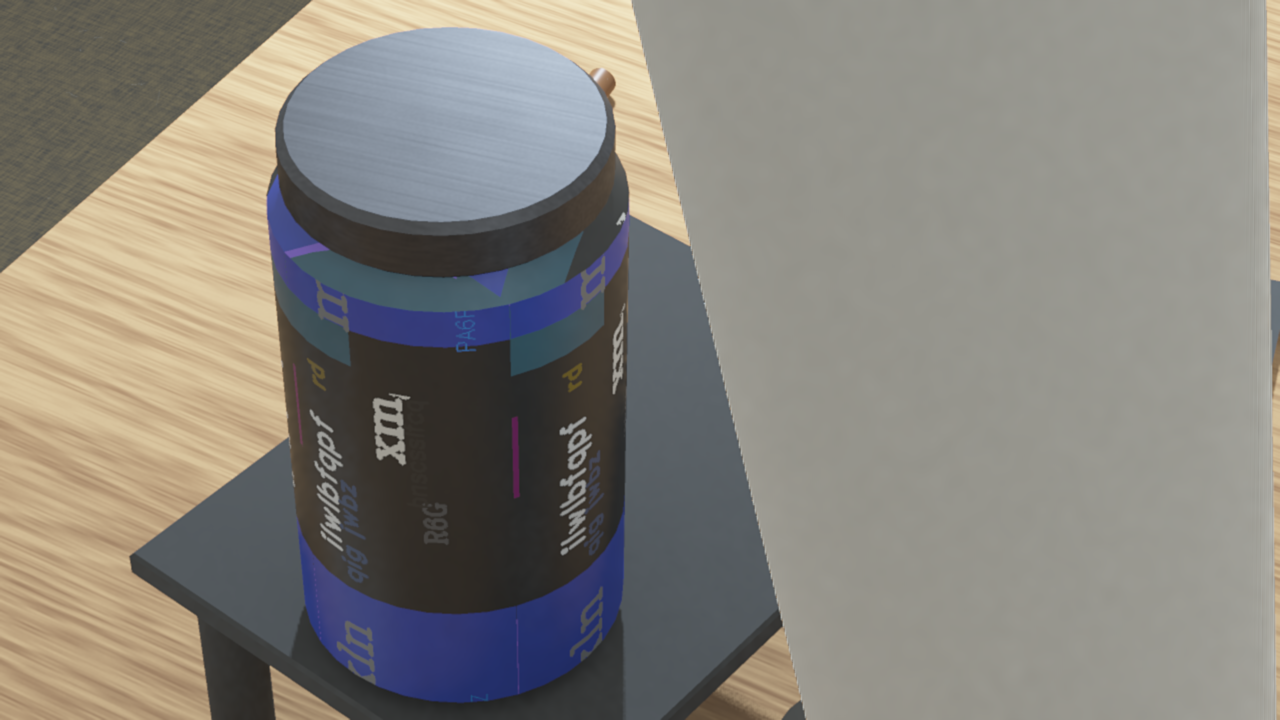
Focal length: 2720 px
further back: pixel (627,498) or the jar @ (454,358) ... pixel (627,498)
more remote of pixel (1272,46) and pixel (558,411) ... pixel (1272,46)
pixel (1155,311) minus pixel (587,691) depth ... -12.0 inches
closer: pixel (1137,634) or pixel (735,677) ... pixel (1137,634)
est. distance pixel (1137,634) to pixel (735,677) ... 14.3 inches
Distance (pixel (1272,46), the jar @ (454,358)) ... 20.1 inches
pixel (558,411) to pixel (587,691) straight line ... 3.7 inches
